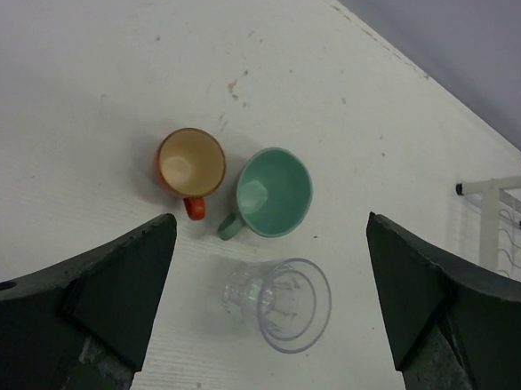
What is the projected distance from the fingertips to the mint-green mug @ <275, 192> along the approach direction (centimeters)? A rough figure will do. Reply in plain English. 18 centimeters from the fingertips.
Is the orange-red mug @ <189, 165> positioned to the left or right of the gripper in this frame? Reply in plain English. Left, judging by the image.
Going 40 centimeters along the direction the fingers point: short of the orange-red mug @ <189, 165> still? No.
